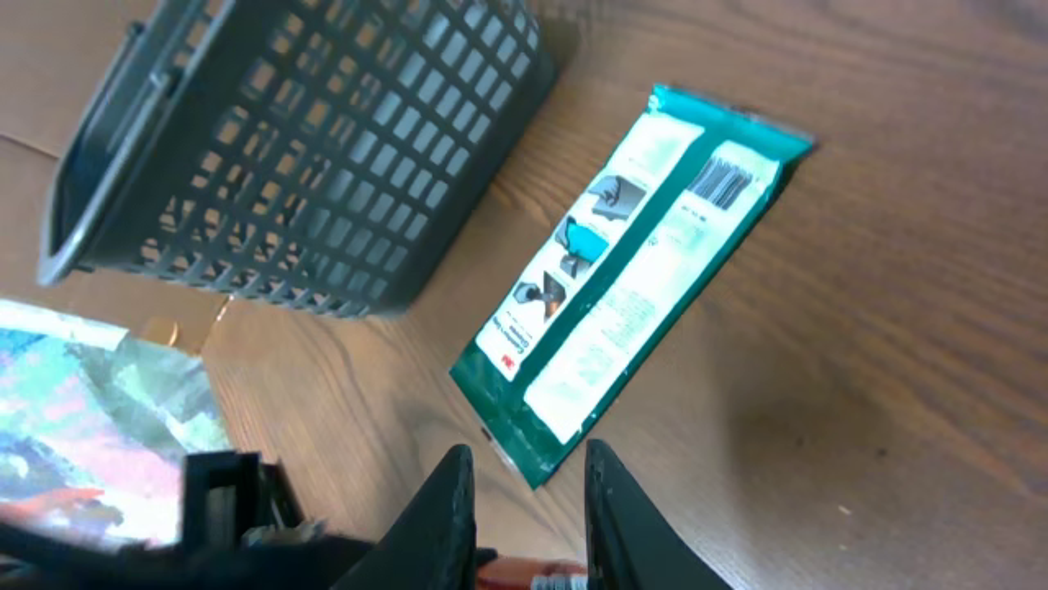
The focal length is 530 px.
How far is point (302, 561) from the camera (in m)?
0.151
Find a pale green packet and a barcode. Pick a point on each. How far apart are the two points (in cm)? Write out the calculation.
Pale green packet: pixel (672, 205), depth ≈ 38.3 cm
Barcode: pixel (722, 179), depth ≈ 36.4 cm
Difference in the image plane ≈ 3.3 cm
Depth difference = 38.3 − 36.4 = 1.9 cm
Distance = √(difference in the image plane² + depth difference²) = √(3.3² + 1.9²) = 3.8 cm
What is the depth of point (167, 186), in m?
0.347
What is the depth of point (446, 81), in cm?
44.8
